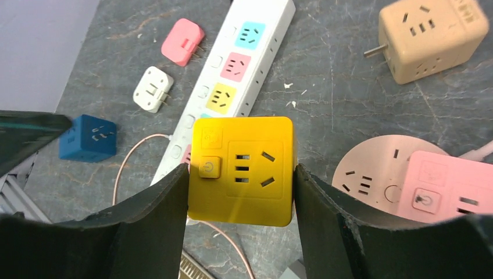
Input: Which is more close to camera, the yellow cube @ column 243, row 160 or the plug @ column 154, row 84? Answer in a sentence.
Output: Checking the yellow cube @ column 243, row 160 against the plug @ column 154, row 84, the one with less depth is the yellow cube.
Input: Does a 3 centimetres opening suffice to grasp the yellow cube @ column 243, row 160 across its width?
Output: no
